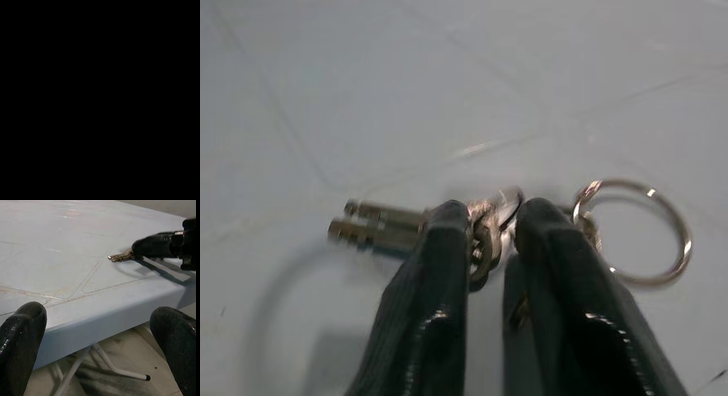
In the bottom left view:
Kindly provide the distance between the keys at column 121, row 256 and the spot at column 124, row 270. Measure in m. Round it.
0.03 metres
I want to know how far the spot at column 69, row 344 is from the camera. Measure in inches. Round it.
6 inches
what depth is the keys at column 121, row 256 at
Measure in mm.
253 millimetres
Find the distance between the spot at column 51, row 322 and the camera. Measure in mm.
136 millimetres
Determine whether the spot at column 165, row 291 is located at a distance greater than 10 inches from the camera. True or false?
false
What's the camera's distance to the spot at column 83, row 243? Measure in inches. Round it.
12 inches
